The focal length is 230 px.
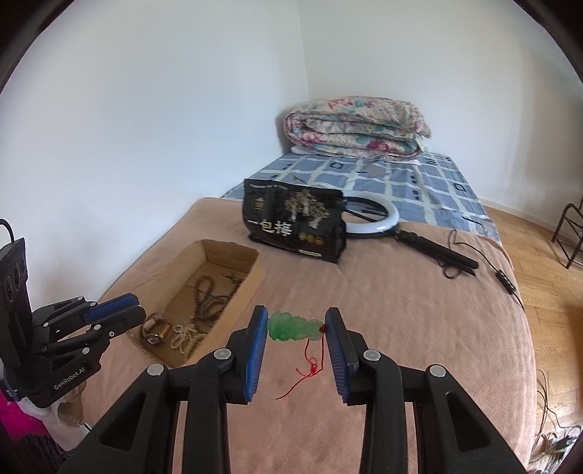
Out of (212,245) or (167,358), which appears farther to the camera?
(212,245)

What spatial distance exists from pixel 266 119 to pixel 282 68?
0.388 meters

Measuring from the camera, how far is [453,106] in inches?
39.62

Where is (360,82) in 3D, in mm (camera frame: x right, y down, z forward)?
(458, -1056, 1209)

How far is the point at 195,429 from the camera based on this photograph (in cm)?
3.9

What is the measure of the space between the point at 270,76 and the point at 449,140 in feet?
3.980

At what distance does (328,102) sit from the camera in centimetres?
98.7

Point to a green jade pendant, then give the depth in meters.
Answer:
[294, 325], 0.125 meters

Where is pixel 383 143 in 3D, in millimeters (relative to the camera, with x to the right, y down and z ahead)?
(456, -479, 997)

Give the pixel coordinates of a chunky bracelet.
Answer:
[156,330]

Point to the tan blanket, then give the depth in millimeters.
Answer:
(419,310), 335 millimeters

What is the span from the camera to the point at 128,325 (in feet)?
0.473

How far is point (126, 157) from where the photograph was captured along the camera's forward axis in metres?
0.457

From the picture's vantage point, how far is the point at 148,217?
0.572m

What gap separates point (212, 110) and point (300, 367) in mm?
835

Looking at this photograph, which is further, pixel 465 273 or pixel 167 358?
pixel 465 273

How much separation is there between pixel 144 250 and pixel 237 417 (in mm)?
547

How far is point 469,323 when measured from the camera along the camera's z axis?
0.940ft

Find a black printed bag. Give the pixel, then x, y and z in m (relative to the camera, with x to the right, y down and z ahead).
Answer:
(293, 226), at (0.004, -0.022, 0.475)

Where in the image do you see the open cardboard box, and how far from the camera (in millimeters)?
[251, 272], 372 millimeters

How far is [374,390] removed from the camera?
0.190ft

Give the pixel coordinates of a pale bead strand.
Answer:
[183, 337]

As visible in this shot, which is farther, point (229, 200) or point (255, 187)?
point (229, 200)
